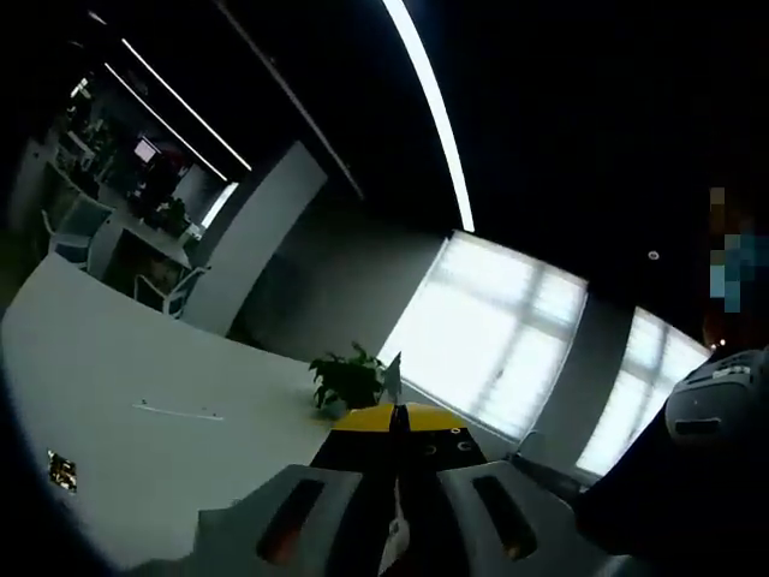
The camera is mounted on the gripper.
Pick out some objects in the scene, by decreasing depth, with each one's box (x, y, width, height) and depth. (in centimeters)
window blind: [380, 232, 206, 207], 240.3 cm
green potted plant: [309, 343, 75, 74], 103.5 cm

